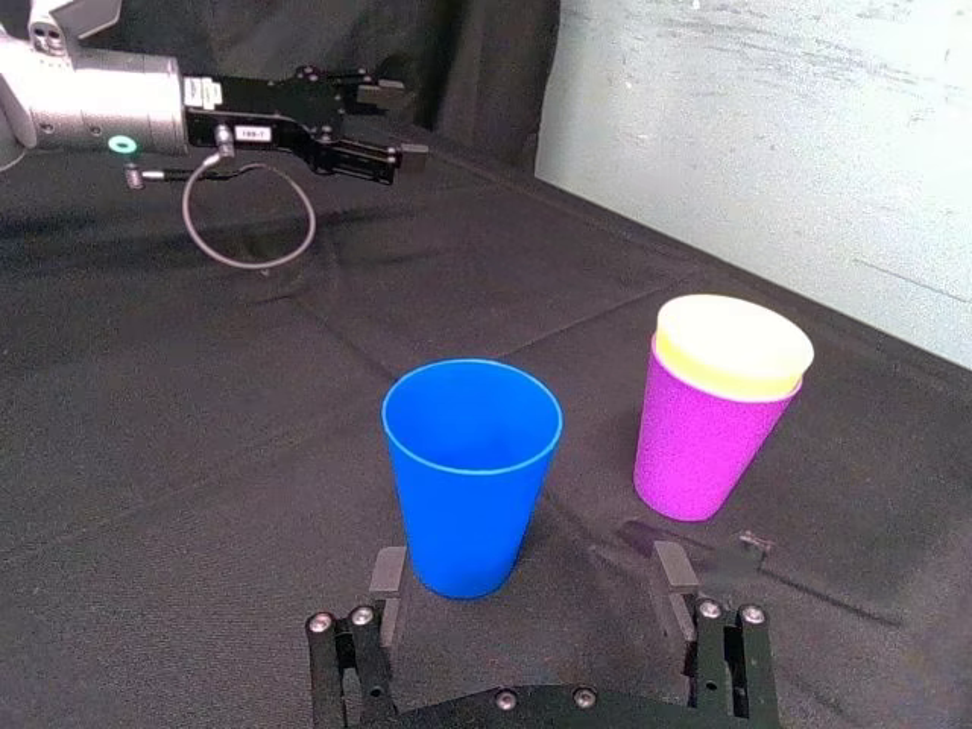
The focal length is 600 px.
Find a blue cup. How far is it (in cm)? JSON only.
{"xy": [474, 426], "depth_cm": 25.6}
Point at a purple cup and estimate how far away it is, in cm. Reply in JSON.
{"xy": [700, 439], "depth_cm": 24.8}
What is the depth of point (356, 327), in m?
0.40
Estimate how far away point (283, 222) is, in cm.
53.0
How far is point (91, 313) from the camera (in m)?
0.39
